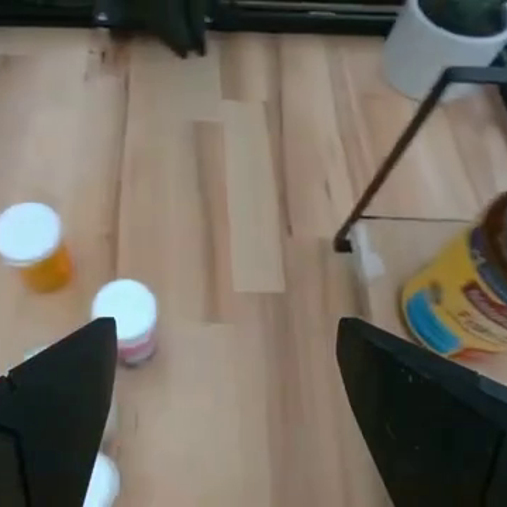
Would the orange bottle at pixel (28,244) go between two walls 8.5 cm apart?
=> yes
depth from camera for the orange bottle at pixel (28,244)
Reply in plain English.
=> Estimated at 30.2 cm.
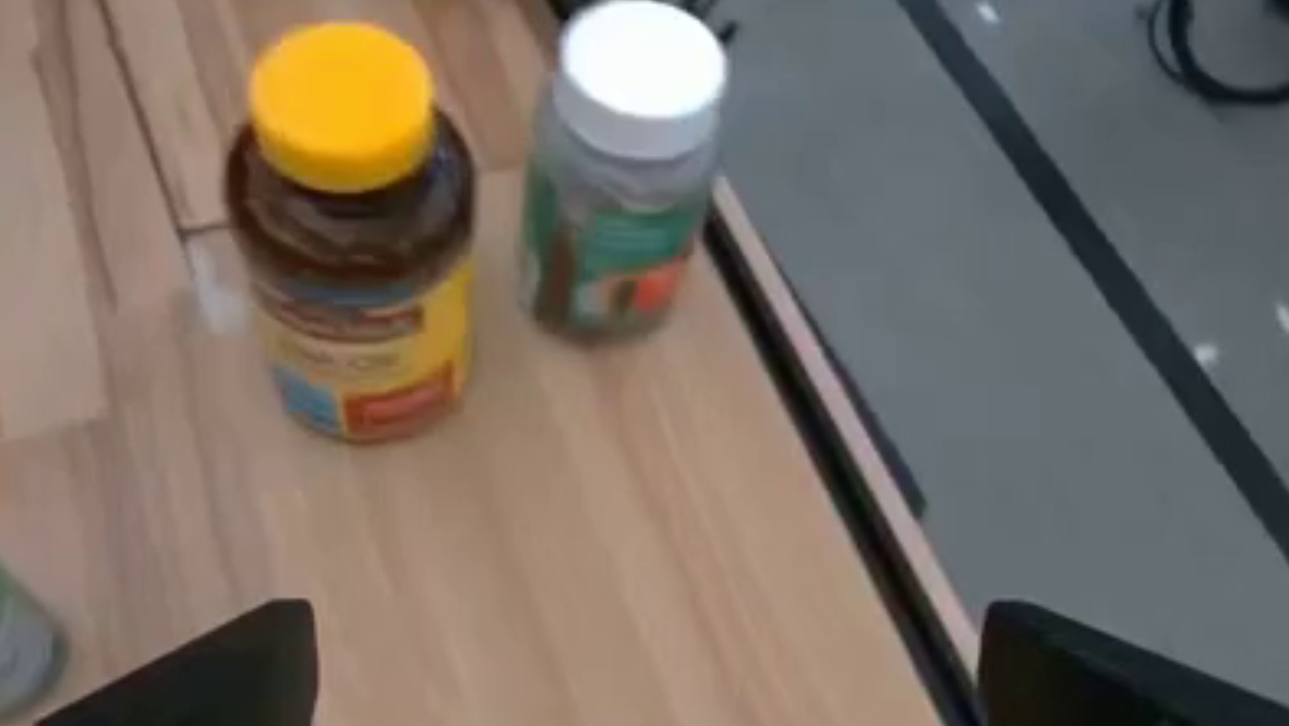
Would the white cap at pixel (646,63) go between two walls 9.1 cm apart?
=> yes
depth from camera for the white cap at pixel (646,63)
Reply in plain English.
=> Estimated at 31.6 cm.
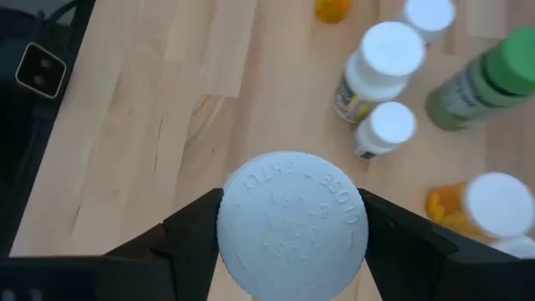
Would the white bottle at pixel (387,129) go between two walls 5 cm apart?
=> yes
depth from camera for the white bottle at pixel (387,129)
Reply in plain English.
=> Estimated at 20.1 cm.
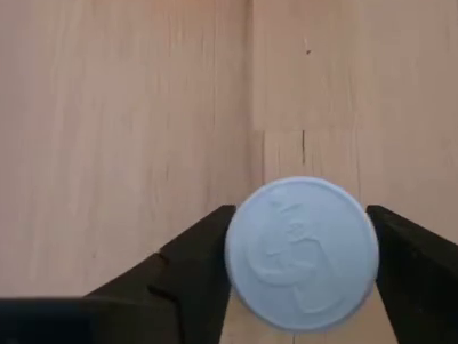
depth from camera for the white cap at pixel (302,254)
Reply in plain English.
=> Estimated at 8.3 cm.
